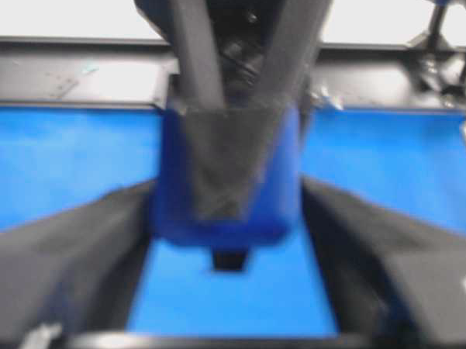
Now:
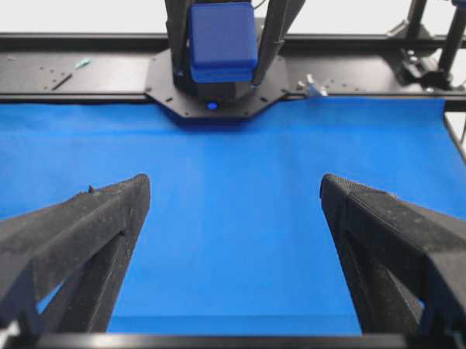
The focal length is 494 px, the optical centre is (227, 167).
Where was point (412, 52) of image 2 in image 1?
[431, 64]
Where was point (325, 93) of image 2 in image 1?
[340, 107]
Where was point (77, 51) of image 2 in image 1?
[83, 57]
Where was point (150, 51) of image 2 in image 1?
[160, 58]
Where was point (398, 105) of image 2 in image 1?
[416, 120]
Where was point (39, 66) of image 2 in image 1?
[46, 72]
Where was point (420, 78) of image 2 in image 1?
[439, 92]
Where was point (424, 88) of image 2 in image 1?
[442, 102]
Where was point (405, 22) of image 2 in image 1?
[426, 33]
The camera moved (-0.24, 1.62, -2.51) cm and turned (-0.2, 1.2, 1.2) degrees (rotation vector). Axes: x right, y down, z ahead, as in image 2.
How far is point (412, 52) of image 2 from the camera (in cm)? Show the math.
Match in image 1: (431, 64)
Lens distortion: small
Corrected for the turn = (431, 64) rotated by (0.2, -1.2, -1.2) degrees = (417, 59)
Parallax in y = 59 - 52 = 7 px, too small to triangulate
Depth ≈ 80.1 cm
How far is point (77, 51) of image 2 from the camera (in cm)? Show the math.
Match in image 1: (83, 57)
Lens distortion: small
Corrected for the turn = (83, 57) rotated by (0.2, -1.2, -1.2) degrees = (69, 58)
Parallax in x = 69 - 77 = -8 px, too small to triangulate
Depth ≈ 79.5 cm
